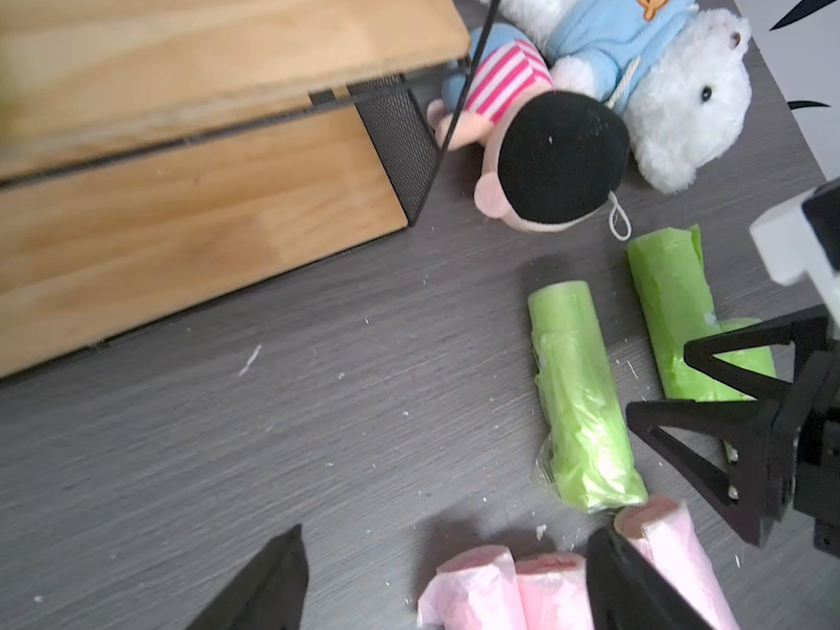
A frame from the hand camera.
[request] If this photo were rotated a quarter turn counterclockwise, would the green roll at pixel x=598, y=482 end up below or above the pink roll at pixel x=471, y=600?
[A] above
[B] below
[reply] A
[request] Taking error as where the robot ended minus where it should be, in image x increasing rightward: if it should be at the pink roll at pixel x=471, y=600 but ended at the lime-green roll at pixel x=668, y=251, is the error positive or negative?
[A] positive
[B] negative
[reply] A
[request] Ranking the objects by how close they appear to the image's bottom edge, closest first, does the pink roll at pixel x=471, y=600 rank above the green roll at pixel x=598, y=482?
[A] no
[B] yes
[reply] B
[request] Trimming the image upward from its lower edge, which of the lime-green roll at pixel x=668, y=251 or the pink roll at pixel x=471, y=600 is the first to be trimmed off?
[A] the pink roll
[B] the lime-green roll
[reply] A
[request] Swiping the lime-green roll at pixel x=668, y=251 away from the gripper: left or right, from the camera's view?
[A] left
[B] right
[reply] B
